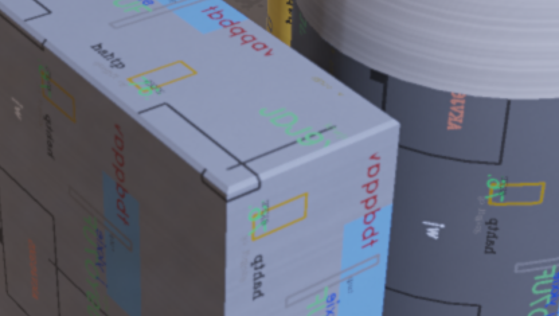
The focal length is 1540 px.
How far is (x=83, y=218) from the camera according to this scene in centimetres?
30.3

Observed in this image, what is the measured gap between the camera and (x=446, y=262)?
1.096ft

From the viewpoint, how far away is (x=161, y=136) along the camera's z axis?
26.7 centimetres

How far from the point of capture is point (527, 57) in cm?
30.4

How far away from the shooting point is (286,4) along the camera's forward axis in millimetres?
587

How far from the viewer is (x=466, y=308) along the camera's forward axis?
1.117 feet

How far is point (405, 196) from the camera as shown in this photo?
0.329m

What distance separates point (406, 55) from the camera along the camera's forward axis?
310mm
